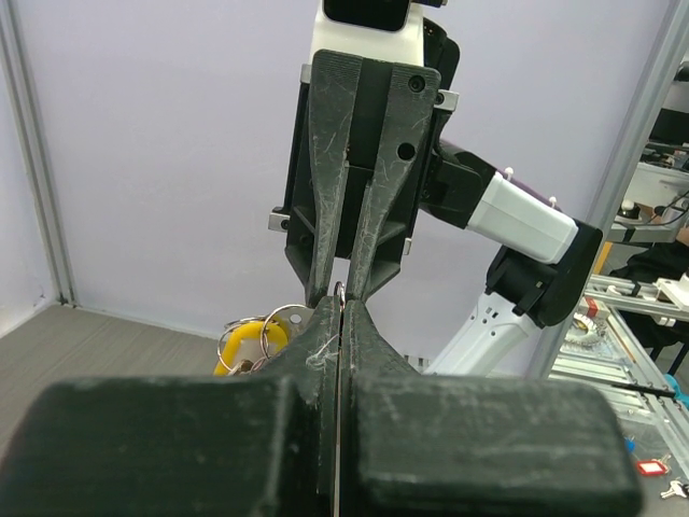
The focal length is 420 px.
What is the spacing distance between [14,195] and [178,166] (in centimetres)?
31.8

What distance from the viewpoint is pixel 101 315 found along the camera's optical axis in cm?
87.6

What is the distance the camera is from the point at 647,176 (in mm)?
831

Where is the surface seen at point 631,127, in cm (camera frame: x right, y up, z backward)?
(41.2, 19.1, -59.9)

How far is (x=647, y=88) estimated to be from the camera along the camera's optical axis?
578mm

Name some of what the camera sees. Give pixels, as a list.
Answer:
- keyring (340,294)

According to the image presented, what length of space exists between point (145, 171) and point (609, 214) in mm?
801

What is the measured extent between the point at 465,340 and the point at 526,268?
0.370ft

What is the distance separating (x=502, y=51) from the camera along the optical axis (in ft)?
1.988

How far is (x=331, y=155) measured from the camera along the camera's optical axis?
182 mm

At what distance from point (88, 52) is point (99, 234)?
0.343 meters

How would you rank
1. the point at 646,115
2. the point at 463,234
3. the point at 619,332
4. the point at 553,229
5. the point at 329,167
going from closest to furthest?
the point at 329,167 → the point at 553,229 → the point at 646,115 → the point at 463,234 → the point at 619,332

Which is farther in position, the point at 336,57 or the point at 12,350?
the point at 12,350

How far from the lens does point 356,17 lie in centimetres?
20.2

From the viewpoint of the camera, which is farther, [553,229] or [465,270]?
[465,270]

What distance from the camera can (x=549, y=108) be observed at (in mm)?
626

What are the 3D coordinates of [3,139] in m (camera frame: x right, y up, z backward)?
(-0.603, 0.214, -0.737)

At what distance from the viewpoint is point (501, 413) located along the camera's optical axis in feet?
0.110
